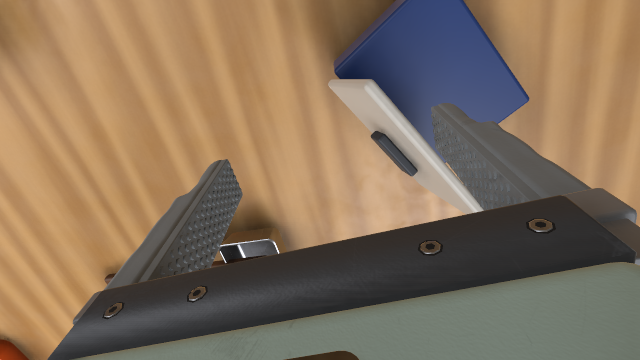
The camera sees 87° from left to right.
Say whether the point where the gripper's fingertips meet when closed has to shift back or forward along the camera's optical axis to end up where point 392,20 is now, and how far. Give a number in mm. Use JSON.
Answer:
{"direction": "forward", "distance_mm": 107}

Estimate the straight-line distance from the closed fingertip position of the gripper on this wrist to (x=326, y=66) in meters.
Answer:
0.208

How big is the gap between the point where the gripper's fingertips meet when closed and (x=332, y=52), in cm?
20.9

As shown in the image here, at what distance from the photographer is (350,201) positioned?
0.440 meters

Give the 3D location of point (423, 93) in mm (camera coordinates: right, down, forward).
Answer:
(98, -82, 320)

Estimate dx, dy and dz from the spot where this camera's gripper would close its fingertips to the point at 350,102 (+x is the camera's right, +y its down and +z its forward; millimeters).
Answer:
(20, -51, 99)

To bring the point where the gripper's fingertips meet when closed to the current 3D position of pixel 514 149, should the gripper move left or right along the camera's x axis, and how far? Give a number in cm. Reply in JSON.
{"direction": "right", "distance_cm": 5.9}

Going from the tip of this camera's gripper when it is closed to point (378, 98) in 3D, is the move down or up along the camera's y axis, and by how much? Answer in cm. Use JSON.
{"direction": "up", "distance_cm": 3.5}

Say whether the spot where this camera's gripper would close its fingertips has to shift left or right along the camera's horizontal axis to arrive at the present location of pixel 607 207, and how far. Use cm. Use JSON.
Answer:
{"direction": "right", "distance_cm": 5.9}

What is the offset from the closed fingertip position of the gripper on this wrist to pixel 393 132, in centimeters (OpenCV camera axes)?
(4.6, -1.9, 5.5)

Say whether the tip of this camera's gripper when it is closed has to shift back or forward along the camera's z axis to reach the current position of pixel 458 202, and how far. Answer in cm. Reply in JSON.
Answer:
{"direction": "forward", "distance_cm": 7.3}

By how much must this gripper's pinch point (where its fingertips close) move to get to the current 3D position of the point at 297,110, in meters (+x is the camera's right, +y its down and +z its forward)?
(-0.031, -0.065, 0.201)

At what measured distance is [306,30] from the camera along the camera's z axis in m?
0.347

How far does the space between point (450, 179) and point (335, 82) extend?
12.2cm

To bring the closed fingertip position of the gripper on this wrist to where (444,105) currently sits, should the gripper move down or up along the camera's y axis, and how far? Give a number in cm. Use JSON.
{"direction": "up", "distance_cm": 2.2}

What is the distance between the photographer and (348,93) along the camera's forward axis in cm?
25.8

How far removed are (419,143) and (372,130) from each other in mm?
97

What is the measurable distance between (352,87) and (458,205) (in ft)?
0.417

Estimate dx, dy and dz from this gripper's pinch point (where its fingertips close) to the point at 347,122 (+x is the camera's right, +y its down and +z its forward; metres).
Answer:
(0.026, -0.052, 0.206)

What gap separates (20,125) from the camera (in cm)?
40.1
